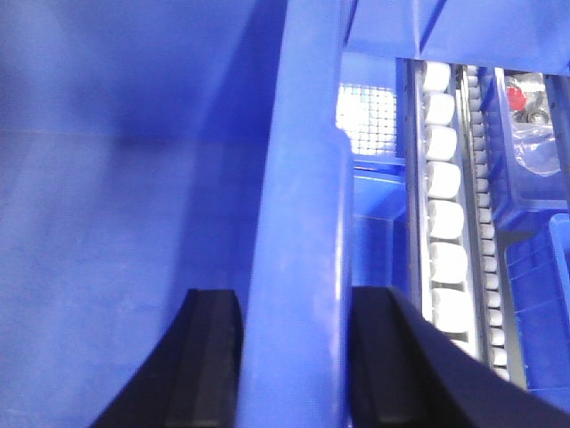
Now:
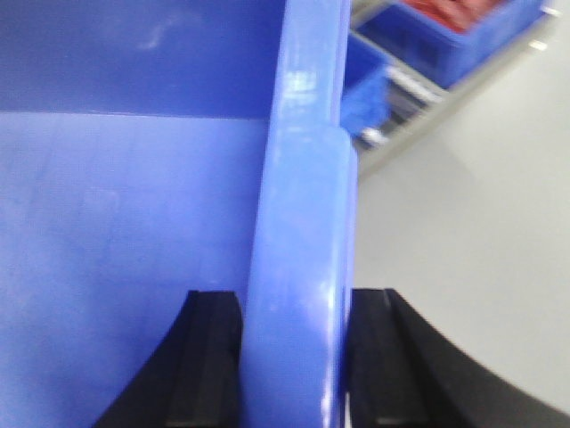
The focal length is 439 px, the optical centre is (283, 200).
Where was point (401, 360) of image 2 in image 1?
on the gripper
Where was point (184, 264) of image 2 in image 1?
[149, 318]
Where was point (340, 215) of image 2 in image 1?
moved
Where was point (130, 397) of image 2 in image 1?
on the gripper
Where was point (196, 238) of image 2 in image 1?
[159, 287]
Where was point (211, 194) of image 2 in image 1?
[174, 239]
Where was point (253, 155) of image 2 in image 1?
[217, 189]
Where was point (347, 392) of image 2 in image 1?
on the gripper
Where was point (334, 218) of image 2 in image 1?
moved
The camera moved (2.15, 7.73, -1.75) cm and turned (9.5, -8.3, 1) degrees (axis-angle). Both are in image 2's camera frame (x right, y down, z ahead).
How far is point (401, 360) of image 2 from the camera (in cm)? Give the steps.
In image 1: it moves with the camera, so can't triangulate
Depth by eye: about 8.5 cm
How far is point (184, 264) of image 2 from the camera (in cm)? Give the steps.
In image 1: (149, 318)
Lens distortion: small
Corrected for the turn = (149, 318) rotated by (-9.5, 8.3, -1) degrees = (213, 397)
Disparity in y = 397 - 264 = 133 px
Pixels from centre = 397 - 200 = 197 px
Depth = (focal length * move down - pixels from centre * move ahead) / disparity = (439 * 7.73 - 197 * (-1.75)) / 133 = (3393.47 - (-344.75)) / 133 = 3738.22 / 133 = 28.1 cm
